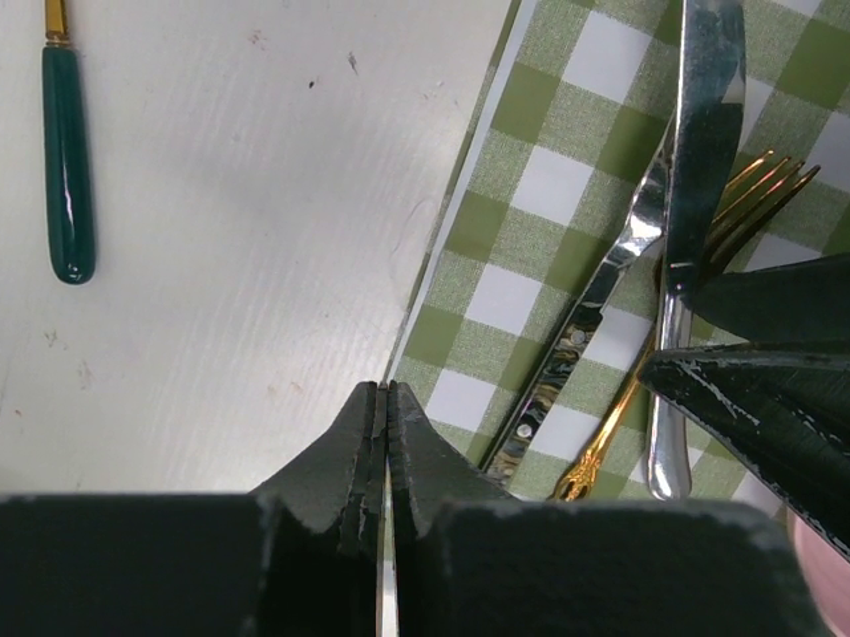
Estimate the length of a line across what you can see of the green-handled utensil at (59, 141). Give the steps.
True span ≈ 1.5 cm
Edge pixels: (44, 143), (87, 140)
Span in pixels = √((87 - 44)² + (143 - 140)²) = 43 px
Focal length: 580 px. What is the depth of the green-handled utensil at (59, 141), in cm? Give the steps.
Depth = focal length · true span / span in pixels = 580 · 1.5 / 43 = 20.2 cm
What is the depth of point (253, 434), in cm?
25.5
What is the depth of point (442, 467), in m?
0.088
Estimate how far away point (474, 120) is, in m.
0.214
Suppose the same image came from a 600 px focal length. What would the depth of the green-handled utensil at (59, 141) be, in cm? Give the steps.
Depth = focal length · true span / span in pixels = 600 · 1.5 / 43 = 20.9 cm
